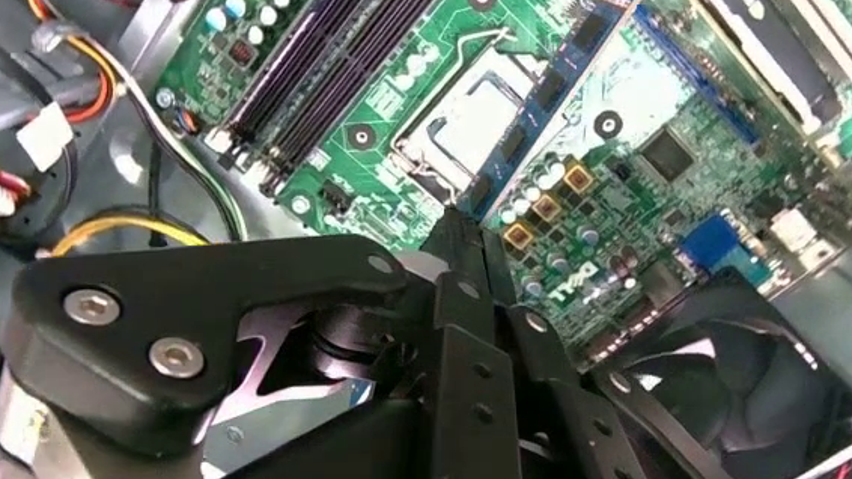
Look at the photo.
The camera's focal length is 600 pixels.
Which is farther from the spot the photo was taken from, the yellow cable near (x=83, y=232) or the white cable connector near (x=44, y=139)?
The more distant is the yellow cable.

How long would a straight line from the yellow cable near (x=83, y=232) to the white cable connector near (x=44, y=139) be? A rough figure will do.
Straight line: 57 mm.

